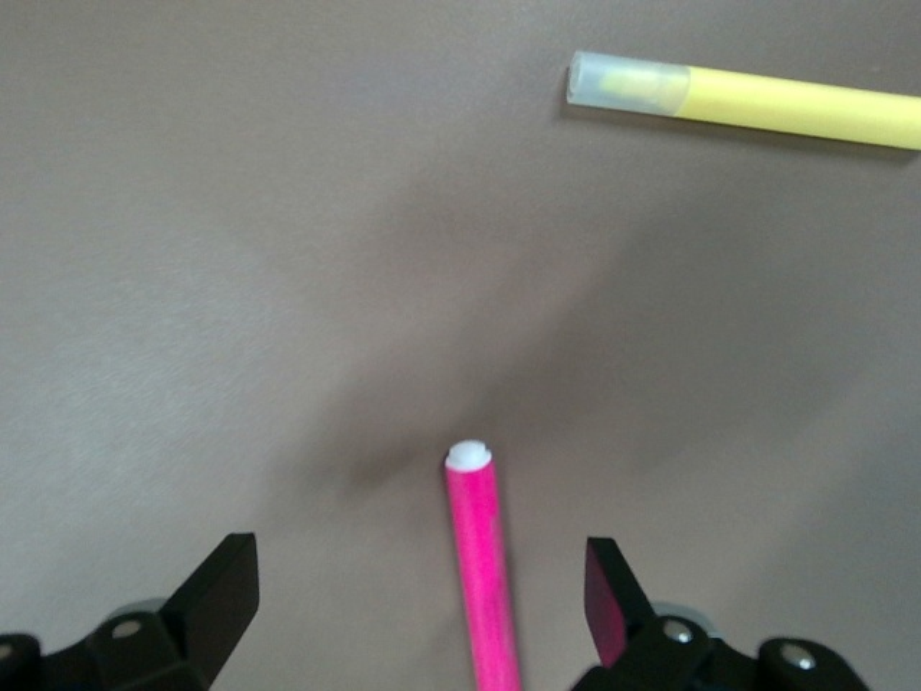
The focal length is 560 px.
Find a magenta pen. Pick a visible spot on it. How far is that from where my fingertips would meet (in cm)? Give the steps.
Where the fingertips would meet: at (427, 550), depth ≈ 16.4 cm
Magenta pen: at (481, 562), depth ≈ 19.4 cm
Ahead = object depth - fingertip depth = 19.4 - 16.4 = 3.0 cm
Right of the fingertips ≈ 1.7 cm
Down from the fingertips ≈ 1.5 cm
Distance = sqrt(ahead^2 + right^2 + down^2) = sqrt(3.0^2 + 1.7^2 + 1.5^2) = 3.8 cm
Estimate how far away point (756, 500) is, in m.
0.207
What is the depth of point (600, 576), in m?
0.129
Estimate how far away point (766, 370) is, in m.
0.200
